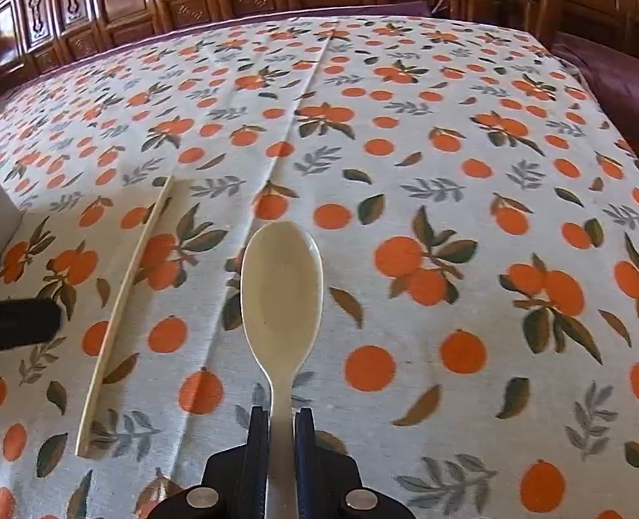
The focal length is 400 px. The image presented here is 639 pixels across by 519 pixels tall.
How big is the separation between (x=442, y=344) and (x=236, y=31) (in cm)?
57.7

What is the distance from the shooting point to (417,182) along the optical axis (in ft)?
0.78

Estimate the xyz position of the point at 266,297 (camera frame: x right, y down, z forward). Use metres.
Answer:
(-0.020, 0.014, 0.148)

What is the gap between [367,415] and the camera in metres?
0.15

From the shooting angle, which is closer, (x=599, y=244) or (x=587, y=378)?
(x=587, y=378)

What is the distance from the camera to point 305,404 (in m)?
0.15

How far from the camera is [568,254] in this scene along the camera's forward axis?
19.1cm

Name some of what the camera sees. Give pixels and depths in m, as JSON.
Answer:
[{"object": "desk", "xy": [477, 147], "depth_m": 0.261}, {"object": "cream spoon", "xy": [280, 302], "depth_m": 0.147}]

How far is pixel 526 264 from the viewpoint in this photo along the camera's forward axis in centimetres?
18.9

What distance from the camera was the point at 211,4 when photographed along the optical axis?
42.61 inches

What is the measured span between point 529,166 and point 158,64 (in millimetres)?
490

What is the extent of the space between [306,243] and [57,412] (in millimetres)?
147

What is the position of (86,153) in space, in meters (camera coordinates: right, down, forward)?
(-0.221, -0.113, 0.332)

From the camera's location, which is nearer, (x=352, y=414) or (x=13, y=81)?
(x=352, y=414)

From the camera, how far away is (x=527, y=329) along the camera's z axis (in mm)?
164

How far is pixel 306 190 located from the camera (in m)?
0.24

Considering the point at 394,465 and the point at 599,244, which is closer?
the point at 394,465

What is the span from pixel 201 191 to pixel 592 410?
0.837 feet
